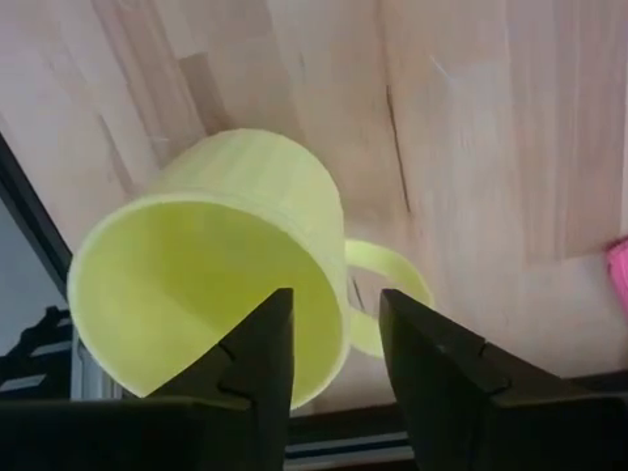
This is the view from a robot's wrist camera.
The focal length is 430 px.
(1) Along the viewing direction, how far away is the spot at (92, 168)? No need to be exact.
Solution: 21 centimetres
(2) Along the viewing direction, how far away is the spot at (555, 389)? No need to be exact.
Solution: 6 centimetres
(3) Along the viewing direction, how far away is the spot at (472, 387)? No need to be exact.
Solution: 6 centimetres
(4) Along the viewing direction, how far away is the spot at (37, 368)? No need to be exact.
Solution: 38 centimetres
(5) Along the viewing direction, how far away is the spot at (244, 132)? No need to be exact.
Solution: 18 centimetres
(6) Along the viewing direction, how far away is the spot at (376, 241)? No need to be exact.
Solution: 21 centimetres
